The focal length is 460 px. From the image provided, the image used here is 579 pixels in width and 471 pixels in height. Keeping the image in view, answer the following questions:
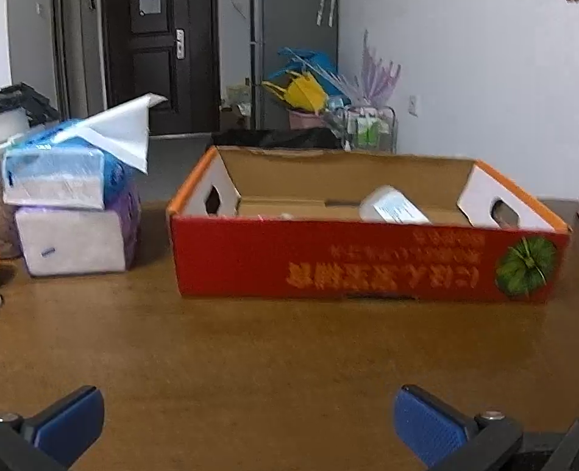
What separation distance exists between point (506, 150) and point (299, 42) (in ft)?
6.502

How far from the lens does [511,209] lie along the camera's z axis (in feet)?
1.469

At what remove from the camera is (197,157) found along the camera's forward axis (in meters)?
3.768

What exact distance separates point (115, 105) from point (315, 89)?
2.708 m

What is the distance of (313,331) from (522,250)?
7.24 inches

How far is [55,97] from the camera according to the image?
2997 millimetres

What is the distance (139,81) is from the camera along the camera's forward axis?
14.271 ft

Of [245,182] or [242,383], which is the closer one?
[242,383]

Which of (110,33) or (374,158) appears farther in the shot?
(110,33)

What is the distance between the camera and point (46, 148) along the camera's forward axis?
344mm

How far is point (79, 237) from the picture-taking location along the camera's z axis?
0.373m

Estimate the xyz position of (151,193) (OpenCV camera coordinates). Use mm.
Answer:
(-909, -291, 2927)

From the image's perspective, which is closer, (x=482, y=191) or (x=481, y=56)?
(x=482, y=191)

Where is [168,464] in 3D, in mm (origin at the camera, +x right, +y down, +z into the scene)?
(-61, 117, 207)

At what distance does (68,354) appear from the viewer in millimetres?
283

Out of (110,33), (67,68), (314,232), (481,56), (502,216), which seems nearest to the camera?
(314,232)

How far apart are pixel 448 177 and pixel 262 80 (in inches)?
96.90

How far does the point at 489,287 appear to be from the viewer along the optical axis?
1.162 ft

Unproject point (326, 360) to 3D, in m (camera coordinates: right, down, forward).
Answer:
(0.025, 0.081, 0.293)

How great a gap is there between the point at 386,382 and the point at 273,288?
12.1 cm

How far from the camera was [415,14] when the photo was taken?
1728mm

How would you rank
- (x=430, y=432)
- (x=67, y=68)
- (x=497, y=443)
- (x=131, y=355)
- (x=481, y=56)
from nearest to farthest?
(x=497, y=443) → (x=430, y=432) → (x=131, y=355) → (x=481, y=56) → (x=67, y=68)

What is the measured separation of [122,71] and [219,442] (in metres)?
4.728
